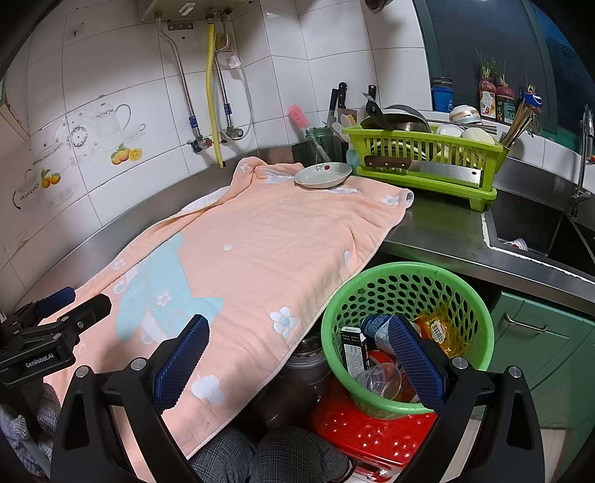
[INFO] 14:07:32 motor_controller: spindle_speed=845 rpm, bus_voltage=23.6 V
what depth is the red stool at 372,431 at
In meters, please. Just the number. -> 0.347
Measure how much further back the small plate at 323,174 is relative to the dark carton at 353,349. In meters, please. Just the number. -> 0.373
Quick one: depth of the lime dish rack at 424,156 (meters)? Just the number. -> 0.456
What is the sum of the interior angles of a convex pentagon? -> 540 degrees
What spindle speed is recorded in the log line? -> The recorded spindle speed is 845 rpm.
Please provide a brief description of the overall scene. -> The photograph shows a kitchen with a metal counter, a sink and a rack holding dishes and a knife. A large cloth covers part of the counter, and a plastic basket containing assorted items stands in front of it. Parts of black gripping equipment are visible along the lower edge.
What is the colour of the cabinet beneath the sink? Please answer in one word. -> Green
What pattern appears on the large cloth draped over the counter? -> The cloth is decorated with white flower shapes and a large pale blue figure.
